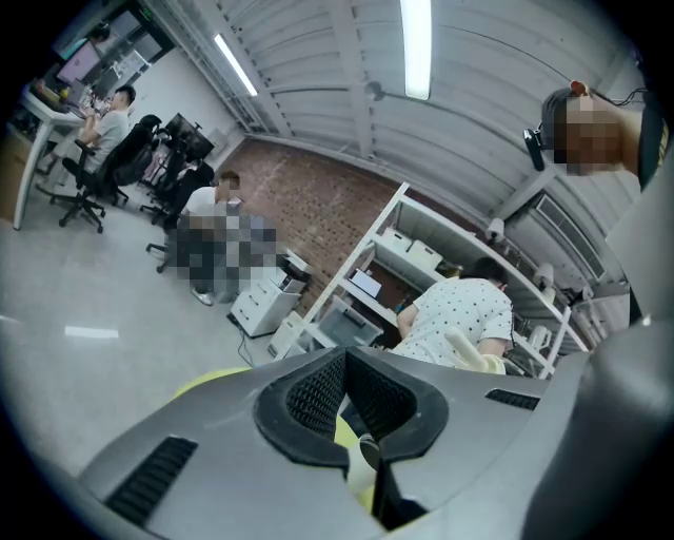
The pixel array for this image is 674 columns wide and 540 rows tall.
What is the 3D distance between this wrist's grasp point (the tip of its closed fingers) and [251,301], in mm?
1637

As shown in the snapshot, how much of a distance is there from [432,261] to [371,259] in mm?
744

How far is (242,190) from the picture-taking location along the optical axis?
2664mm

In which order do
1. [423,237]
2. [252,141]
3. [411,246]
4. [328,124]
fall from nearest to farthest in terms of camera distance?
[411,246]
[423,237]
[328,124]
[252,141]

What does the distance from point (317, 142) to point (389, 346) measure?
361.9 centimetres

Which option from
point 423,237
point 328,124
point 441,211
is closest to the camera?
point 423,237

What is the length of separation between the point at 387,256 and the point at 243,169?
3.592 m

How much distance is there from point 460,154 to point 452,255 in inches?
47.07

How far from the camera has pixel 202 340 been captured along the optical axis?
3.184ft

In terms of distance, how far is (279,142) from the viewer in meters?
2.800

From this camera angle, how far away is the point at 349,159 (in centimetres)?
216.2

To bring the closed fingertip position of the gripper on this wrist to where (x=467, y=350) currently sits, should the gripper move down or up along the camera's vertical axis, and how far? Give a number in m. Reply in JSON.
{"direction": "down", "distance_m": 0.084}

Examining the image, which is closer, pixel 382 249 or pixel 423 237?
pixel 382 249

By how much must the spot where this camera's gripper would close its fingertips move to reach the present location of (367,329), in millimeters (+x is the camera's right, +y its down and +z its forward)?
(167, 369, 940)

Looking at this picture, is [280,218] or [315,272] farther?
[280,218]

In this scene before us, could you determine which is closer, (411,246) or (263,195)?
(411,246)

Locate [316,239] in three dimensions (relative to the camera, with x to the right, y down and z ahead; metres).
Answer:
(-0.333, -0.376, 2.066)

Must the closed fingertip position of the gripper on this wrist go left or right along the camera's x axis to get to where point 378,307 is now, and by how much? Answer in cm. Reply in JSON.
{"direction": "right", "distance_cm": 25.1}

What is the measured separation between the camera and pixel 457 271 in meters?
1.074

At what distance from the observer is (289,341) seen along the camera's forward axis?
3.733 feet

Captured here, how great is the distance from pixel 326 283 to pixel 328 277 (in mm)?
67

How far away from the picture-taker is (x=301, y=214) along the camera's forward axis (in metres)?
2.208

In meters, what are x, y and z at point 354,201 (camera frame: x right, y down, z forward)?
(0.174, -0.910, 2.080)

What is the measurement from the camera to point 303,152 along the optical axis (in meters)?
2.546

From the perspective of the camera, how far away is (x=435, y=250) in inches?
63.22

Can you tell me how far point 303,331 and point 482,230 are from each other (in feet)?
7.810

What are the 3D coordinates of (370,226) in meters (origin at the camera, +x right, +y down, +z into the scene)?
(0.362, -0.536, 1.964)
